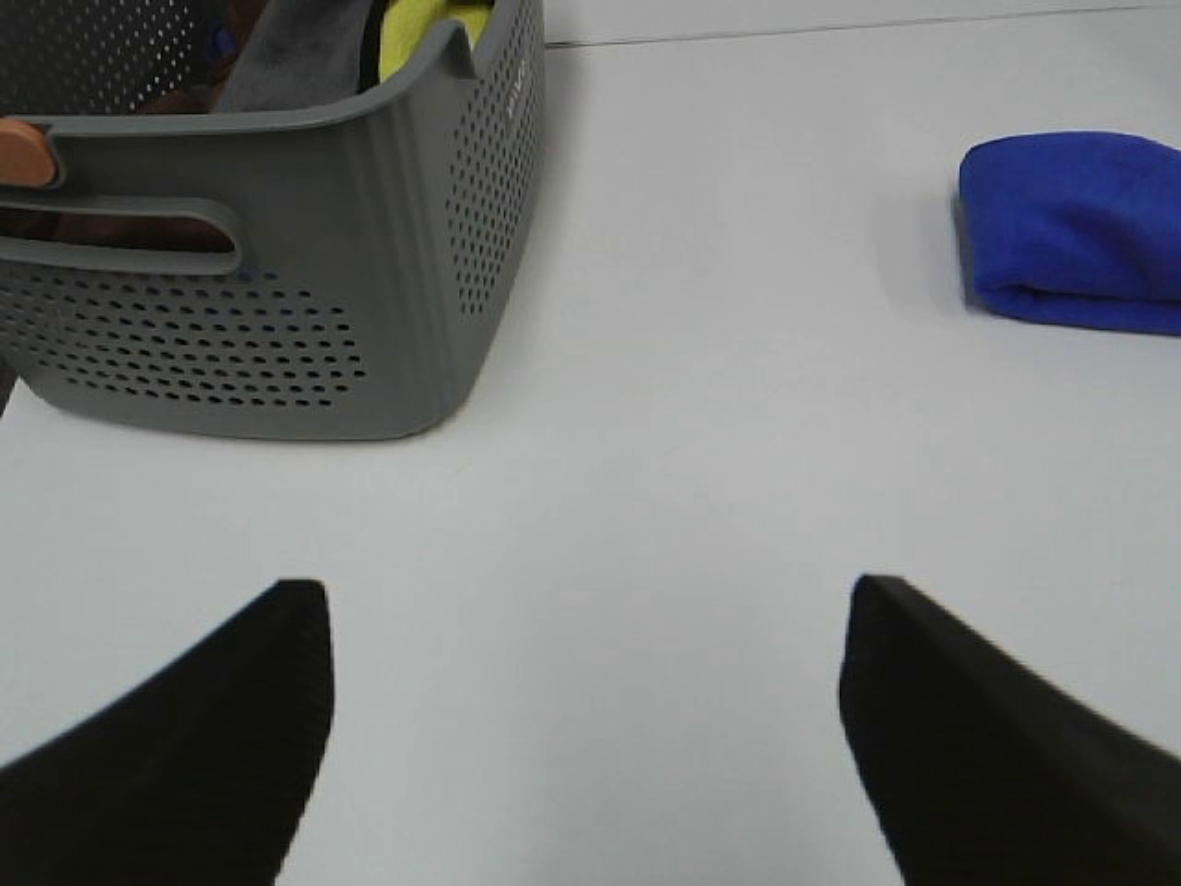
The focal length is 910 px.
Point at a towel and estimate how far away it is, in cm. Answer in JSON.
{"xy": [1080, 226], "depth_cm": 46.3}
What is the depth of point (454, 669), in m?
0.376
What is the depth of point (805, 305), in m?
0.505
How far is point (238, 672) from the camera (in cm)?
9.1
